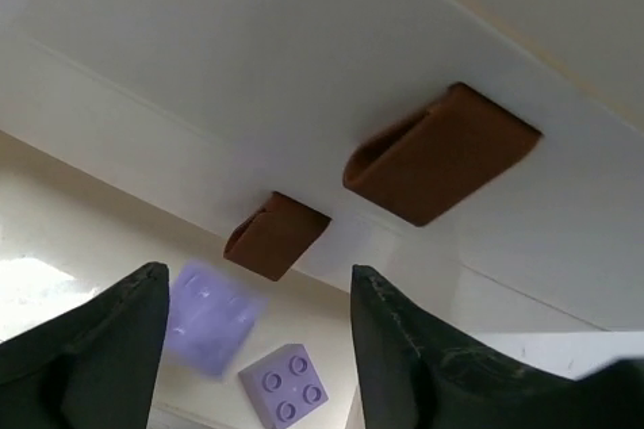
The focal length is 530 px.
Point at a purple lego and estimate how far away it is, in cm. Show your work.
Pixel: (282, 383)
Edge pixels: (267, 356), (301, 417)
Apparent size = √((301 - 267)² + (417 - 356)²) = 70 px
Actual size ≈ 3.3 cm
Depth = focal length · actual size / apparent size = 530 · 3.3 / 70 = 25.0 cm
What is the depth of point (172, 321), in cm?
25.7
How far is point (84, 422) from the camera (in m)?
0.087
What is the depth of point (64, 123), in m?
0.164
